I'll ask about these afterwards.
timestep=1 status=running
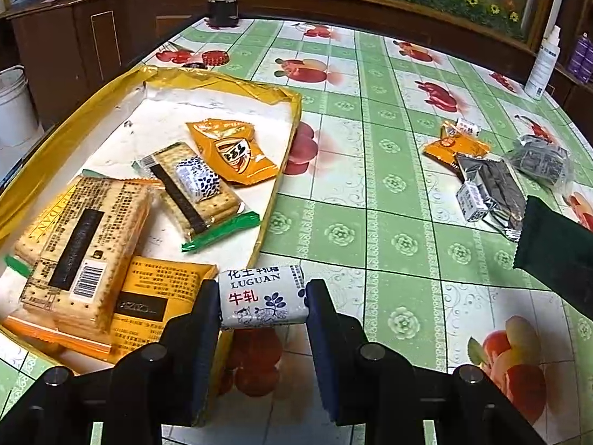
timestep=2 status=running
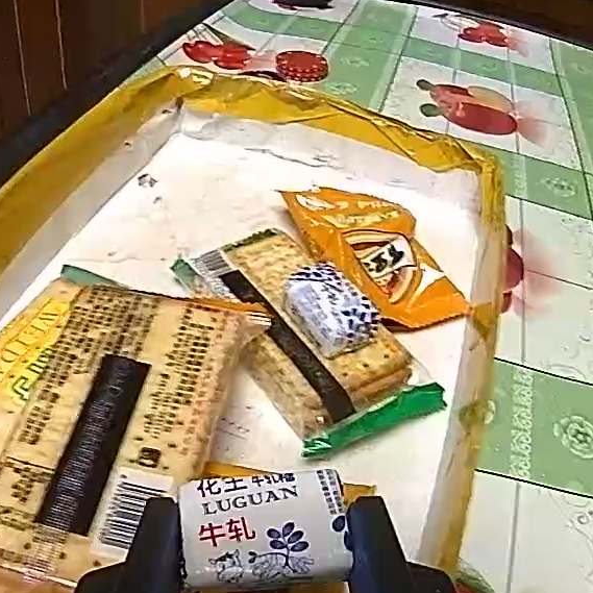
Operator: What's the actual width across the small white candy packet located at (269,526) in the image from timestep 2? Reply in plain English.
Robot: The small white candy packet located at (269,526) in the image from timestep 2: about 30 mm.
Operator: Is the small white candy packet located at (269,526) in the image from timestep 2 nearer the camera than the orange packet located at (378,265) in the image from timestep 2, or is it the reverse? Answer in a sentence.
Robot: The small white candy packet is closest.
